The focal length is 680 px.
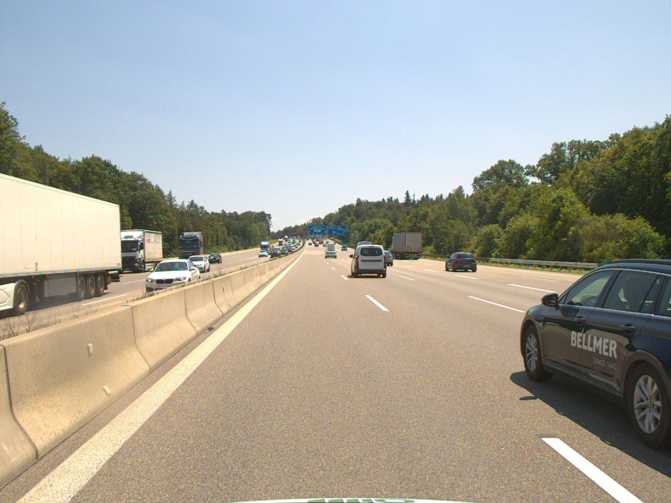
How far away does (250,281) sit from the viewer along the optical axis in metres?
24.5

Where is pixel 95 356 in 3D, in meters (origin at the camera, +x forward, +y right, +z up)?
(6.70, -2.39, -1.00)

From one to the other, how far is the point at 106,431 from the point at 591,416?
4368 millimetres

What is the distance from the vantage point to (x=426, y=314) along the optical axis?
651 inches

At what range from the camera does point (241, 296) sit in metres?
19.8

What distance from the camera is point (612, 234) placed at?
58.0 metres

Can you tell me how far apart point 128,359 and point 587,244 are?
191 ft

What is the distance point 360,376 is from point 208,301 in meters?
6.67

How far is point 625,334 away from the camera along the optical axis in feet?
19.5

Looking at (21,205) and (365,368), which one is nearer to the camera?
(365,368)

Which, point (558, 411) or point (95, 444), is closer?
point (95, 444)

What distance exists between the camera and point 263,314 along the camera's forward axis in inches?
631

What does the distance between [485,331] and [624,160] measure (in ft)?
222

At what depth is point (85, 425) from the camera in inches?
229

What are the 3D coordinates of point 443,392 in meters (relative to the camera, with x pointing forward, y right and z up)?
(7.40, 1.18, -1.46)

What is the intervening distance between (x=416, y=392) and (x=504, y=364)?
2.30 metres

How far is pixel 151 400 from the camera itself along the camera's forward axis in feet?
22.5

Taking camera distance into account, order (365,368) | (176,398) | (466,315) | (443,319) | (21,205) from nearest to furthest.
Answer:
(176,398) → (365,368) → (443,319) → (466,315) → (21,205)

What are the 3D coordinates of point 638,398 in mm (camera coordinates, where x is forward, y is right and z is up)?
(5658, 2509, -1163)

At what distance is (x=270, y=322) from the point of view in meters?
14.4

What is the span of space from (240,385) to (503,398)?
9.40 ft

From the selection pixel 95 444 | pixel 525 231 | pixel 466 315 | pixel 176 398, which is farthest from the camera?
pixel 525 231
